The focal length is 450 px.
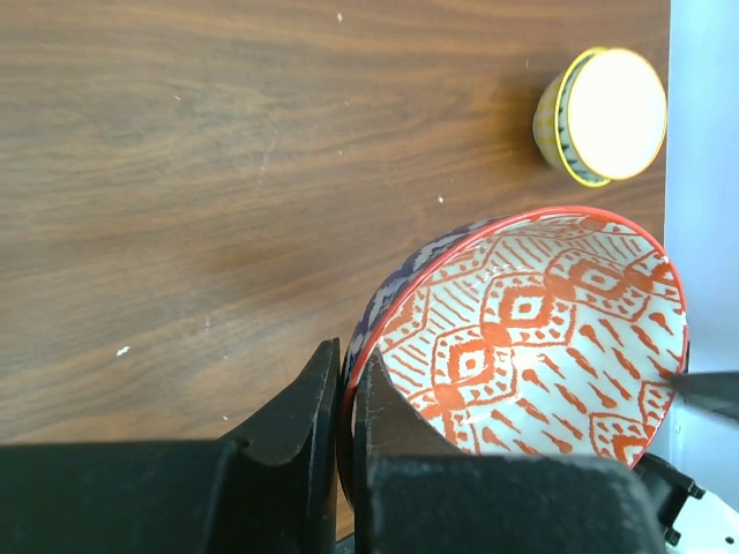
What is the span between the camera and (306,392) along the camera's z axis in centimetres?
10.0

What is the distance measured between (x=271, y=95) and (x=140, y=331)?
0.608 feet

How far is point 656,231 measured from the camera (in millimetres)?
592

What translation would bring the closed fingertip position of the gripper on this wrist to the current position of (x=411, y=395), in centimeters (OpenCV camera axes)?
(2.1, 1.9, 2.2)

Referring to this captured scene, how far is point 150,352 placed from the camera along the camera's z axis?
0.302 m

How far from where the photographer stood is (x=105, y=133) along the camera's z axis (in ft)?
0.885

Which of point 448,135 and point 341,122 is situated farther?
point 448,135

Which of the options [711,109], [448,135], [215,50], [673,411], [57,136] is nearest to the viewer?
[57,136]

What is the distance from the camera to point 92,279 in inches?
10.96

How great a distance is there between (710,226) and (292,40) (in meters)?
0.596

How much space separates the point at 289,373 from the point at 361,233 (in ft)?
0.414

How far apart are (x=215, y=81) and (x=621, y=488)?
327mm

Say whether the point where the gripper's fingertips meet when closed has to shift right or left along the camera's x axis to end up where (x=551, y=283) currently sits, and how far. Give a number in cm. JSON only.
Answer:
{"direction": "right", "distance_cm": 7.4}

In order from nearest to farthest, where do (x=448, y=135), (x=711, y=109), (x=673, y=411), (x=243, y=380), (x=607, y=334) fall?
1. (x=607, y=334)
2. (x=243, y=380)
3. (x=448, y=135)
4. (x=711, y=109)
5. (x=673, y=411)

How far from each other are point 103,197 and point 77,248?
35mm

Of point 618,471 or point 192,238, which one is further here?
point 192,238

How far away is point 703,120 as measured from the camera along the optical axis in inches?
22.95

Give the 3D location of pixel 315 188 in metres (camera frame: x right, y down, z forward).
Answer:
(-0.047, -0.070, 0.343)

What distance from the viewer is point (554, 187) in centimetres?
47.7

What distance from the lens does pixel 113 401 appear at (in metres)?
0.295

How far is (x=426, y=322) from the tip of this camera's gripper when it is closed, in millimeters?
35

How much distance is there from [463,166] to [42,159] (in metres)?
0.315

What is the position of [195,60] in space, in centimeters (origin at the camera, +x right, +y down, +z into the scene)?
(-11.7, -14.2, 28.8)

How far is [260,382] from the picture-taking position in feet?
1.131

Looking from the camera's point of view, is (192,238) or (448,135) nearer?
(192,238)

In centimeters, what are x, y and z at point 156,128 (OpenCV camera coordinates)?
(-14.0, -9.6, 28.3)

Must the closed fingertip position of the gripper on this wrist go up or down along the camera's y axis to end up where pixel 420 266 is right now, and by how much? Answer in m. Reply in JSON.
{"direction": "up", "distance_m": 0.028}
